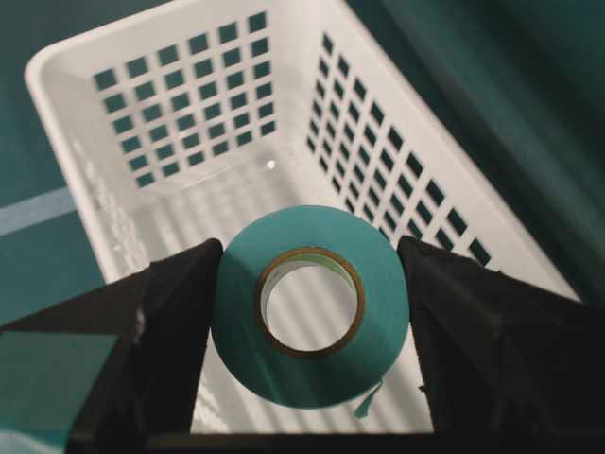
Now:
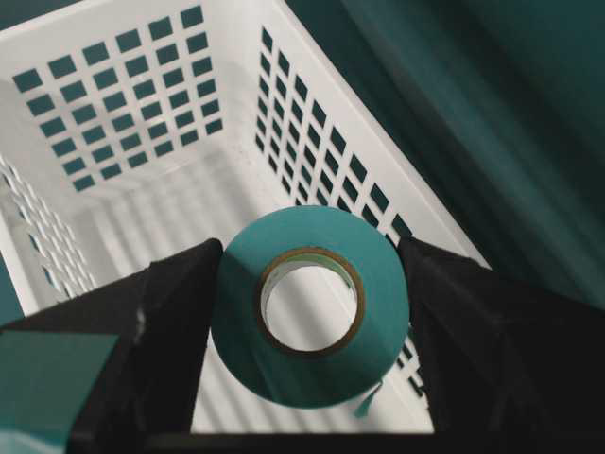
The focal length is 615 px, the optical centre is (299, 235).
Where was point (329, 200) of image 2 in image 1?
[381, 197]
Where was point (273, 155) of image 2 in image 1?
[325, 155]
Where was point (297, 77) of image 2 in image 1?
[356, 78]
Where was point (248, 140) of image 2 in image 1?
[299, 142]
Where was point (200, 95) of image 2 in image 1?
[259, 97]
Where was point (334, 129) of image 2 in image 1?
[392, 127]
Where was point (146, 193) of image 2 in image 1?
[201, 191]
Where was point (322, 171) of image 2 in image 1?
[377, 169]
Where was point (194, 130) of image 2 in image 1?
[249, 132]
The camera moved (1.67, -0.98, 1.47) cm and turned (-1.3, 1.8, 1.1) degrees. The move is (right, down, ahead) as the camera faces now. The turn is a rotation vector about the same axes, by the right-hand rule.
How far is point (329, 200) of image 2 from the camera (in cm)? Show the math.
In image 1: (381, 197)
Lens distortion: small
Corrected for the turn = (381, 197) rotated by (1.3, -1.8, -1.1) degrees = (361, 182)
Disparity in x = 361 − 329 = 32 px
Pixels from centre = 361 − 299 = 62 px
Depth = (focal length × move right − pixels from centre × move ahead) ÷ disparity = (615 × 1.67 − 62 × 1.47) ÷ 32 = (1027.05 − 91.14) ÷ 32 = 935.91 ÷ 32 = 29.2 cm
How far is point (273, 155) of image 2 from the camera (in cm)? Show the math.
In image 1: (325, 155)
Lens distortion: small
Corrected for the turn = (325, 155) rotated by (1.3, -1.8, -1.1) degrees = (304, 141)
Disparity in x = 304 − 273 = 31 px
Pixels from centre = 304 − 299 = 5 px
Depth = (focal length × move right − pixels from centre × move ahead) ÷ disparity = (615 × 1.67 − 5 × 1.47) ÷ 31 = (1027.05 − 7.35) ÷ 31 = 1019.7 ÷ 31 = 32.9 cm
